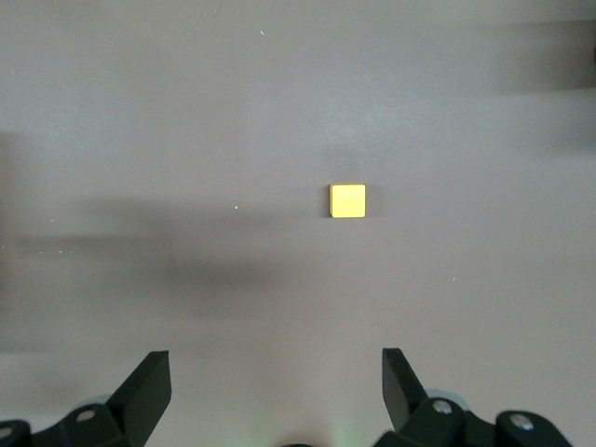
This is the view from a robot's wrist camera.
Question: is pixel (344, 228) further away than 80 cm from cam
Answer: no

Question: Tell me the distance between pixel (215, 116) and pixel (399, 114). Answer in a sentence.
Answer: That's roughly 29.1 cm.

Question: Find the distance between pixel (78, 335) and pixel (344, 228). Tell me briefly.
Answer: approx 51.0 cm

Question: Quick one: depth of pixel (255, 346)? Tell me briefly.
Answer: 64.2 cm from the camera.

